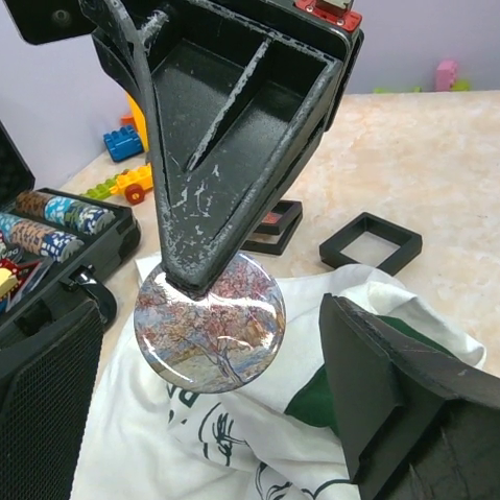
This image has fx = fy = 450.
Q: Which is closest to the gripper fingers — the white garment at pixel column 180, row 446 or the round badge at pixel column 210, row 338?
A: The round badge.
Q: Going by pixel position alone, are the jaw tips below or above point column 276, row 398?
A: Above.
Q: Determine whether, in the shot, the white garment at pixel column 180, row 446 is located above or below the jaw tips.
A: Below.
